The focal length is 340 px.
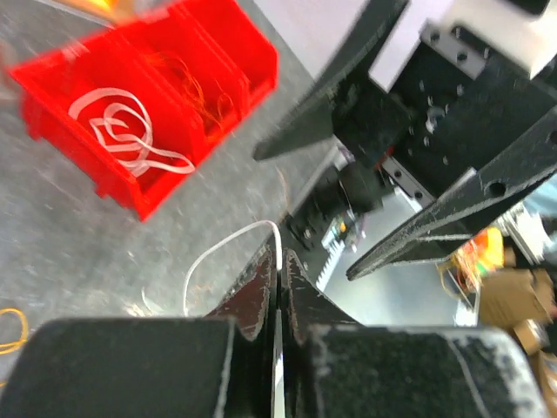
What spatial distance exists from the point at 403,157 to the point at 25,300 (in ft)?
1.18

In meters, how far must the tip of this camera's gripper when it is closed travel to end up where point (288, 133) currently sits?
0.09

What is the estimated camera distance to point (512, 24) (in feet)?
0.56

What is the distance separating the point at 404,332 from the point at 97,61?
1.531 feet

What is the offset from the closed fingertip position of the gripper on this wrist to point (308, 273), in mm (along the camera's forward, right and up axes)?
(404, 42, -83)

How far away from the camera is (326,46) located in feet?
2.41

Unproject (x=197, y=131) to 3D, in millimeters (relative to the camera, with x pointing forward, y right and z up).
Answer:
(421, -107, 96)

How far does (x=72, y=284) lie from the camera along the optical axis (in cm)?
34.7

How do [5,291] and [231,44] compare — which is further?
[231,44]

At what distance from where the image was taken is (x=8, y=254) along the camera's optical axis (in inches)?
12.67

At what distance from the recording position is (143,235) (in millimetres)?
409

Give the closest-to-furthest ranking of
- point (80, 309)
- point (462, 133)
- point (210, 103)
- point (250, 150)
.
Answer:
point (462, 133) → point (80, 309) → point (210, 103) → point (250, 150)

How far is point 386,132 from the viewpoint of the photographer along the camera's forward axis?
22.4cm

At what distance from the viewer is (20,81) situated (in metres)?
0.30

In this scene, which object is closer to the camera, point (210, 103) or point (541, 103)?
point (541, 103)

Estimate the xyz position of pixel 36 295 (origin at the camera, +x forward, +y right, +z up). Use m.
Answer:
(0.326, -0.239, -0.083)

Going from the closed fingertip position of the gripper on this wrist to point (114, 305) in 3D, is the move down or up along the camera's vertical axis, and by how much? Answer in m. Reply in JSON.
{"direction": "down", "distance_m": 0.084}

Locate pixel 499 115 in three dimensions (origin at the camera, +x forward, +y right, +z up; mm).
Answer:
(177, 113, 50)

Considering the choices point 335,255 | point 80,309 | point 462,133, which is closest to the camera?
point 462,133

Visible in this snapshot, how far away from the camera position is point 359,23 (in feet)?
0.65

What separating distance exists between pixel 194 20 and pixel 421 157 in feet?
1.29

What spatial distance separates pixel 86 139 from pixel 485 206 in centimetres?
33.6

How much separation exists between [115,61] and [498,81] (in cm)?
38.7

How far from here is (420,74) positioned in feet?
0.68

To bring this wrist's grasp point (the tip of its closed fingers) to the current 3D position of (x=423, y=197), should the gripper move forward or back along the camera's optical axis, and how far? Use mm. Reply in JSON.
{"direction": "forward", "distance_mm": 76}

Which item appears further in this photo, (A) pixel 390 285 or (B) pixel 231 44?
(A) pixel 390 285

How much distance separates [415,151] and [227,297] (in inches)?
12.57
